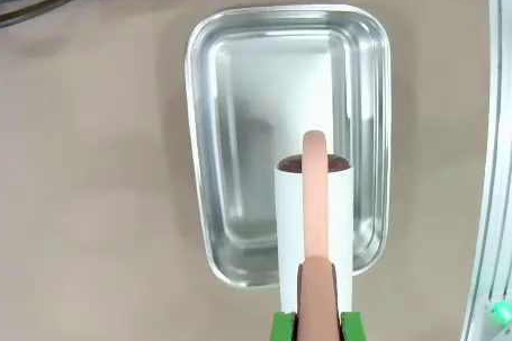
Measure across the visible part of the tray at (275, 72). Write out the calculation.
Real size: about 12.7 cm
Edges: (192, 151), (390, 137)
Size in the image = sqrt((390 - 192)^2 + (151 - 137)^2) = 198 px
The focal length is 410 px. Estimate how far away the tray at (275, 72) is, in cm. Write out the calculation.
Depth = focal length * real size / size in the image = 410 * 12.7 / 198 = 26.3 cm
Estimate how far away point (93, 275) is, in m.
0.314
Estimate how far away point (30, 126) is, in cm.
26.0
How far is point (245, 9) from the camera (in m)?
0.216
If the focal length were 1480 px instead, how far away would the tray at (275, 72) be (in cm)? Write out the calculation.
Depth = focal length * real size / size in the image = 1480 * 12.7 / 198 = 94.9 cm
